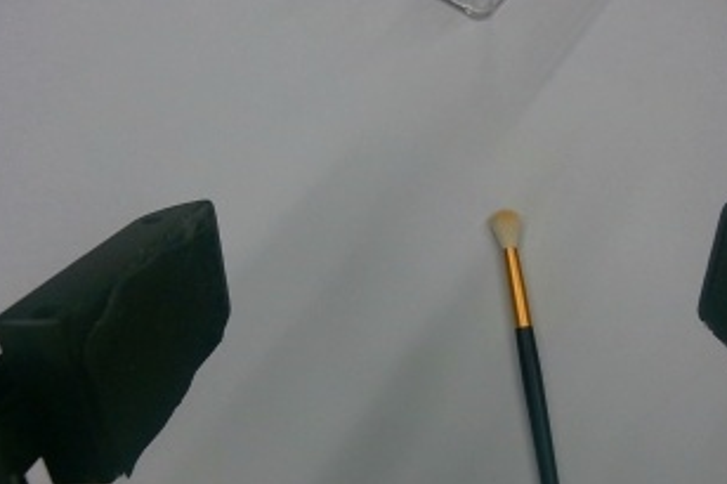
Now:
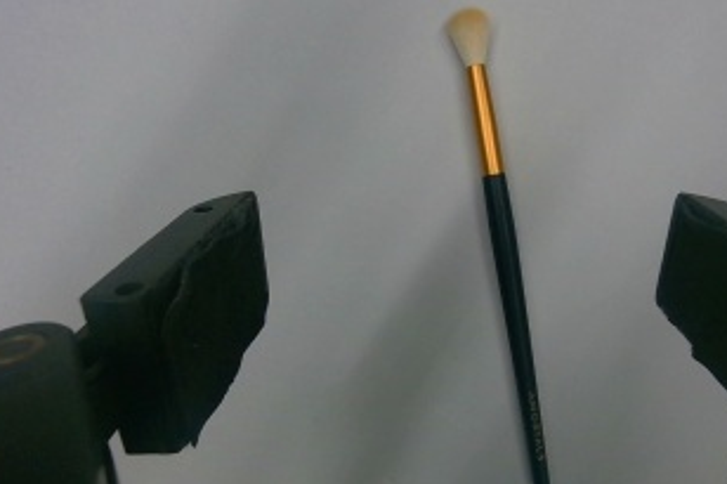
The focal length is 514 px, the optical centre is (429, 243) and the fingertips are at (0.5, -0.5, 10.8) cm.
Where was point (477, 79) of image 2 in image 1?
[511, 257]
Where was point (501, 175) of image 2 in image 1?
[529, 326]
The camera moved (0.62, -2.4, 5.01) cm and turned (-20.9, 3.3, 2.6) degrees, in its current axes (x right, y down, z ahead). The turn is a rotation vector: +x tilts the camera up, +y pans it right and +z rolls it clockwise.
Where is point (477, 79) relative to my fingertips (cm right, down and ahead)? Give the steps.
Match in image 1: (511, 257)
Lens distortion: small
Without the rotation = (511, 257) rotated by (20.9, -3.3, -2.6) degrees = (481, 60)
Shift in y = 60 - 79 = -19 px
Pixels from centre = 60 - 243 = -183 px
Depth = (focal length · move down - pixels from centre · move ahead) / shift = (514 · (-2.4) - (-183) · 5.01) / (-19) = (-1233.6 - (-916.83)) / (-19) = -316.77 / (-19) = 16.7 cm
Right of the camera = (x - centre x) · depth / focal length = (477 - 429) · 16.7 / 514 = 1.6 cm
Down from the camera = (y - centre y) · depth / focal length = (79 - 243) · 16.7 / 514 = -5.3 cm
From the fingertips = (right, down, depth) - fingertips = (1.6, -5.3, 16.7) - (0.5, -0.5, 10.8) = (1.1, -4.8, 5.9) cm
If I closed now, would that point be between the fingertips? no
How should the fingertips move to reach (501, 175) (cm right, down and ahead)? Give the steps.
Match in image 1: (529, 326)
Lens distortion: small
Without the rotation = (529, 326) rotated by (20.9, -3.3, -2.6) degrees = (498, 132)
Shift in y = 132 - 175 = -43 px
Pixels from centre = 132 - 243 = -111 px
Depth = (focal length · move down - pixels from centre · move ahead) / shift = (514 · (-2.4) - (-111) · 5.01) / (-43) = (-1233.6 - (-556.11)) / (-43) = -677.49 / (-43) = 15.8 cm
Right of the camera = (x - centre x) · depth / focal length = (501 - 429) · 15.8 / 514 = 2.2 cm
Down from the camera = (y - centre y) · depth / focal length = (175 - 243) · 15.8 / 514 = -2.1 cm
From the fingertips = (right, down, depth) - fingertips = (2.2, -2.1, 15.8) - (0.5, -0.5, 10.8) = (1.7, -1.6, 5.0) cm
If I closed now, would that point be between the fingertips? no
